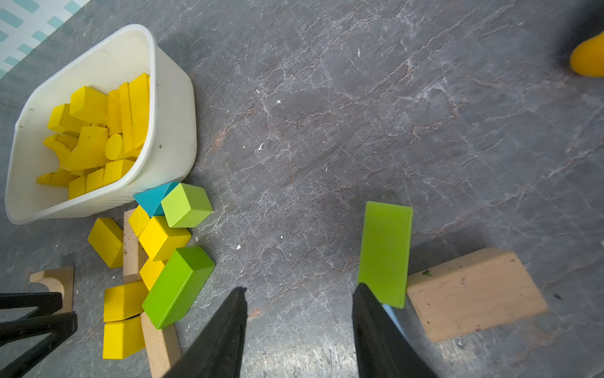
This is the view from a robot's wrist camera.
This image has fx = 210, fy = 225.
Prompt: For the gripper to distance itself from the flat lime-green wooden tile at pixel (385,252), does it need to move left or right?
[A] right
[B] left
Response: [B] left

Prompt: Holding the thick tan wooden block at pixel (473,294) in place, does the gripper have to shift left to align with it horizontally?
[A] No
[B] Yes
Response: [A] No

